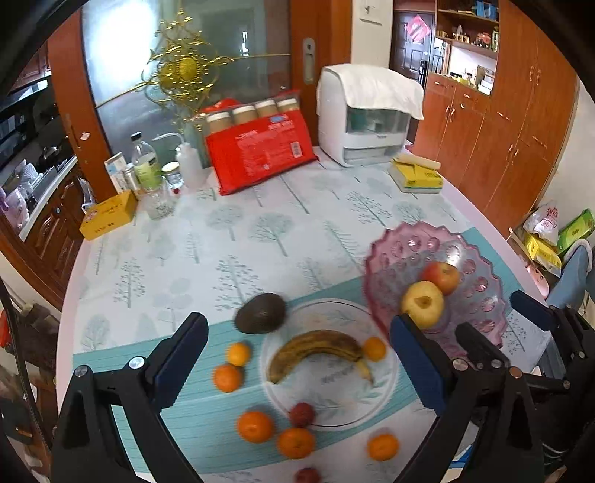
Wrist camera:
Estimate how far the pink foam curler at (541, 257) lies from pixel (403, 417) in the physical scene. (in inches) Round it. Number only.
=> Can't see any pink foam curler.
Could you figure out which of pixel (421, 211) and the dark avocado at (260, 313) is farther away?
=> pixel (421, 211)
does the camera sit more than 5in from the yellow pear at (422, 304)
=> Yes.
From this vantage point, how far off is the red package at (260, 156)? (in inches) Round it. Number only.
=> 20
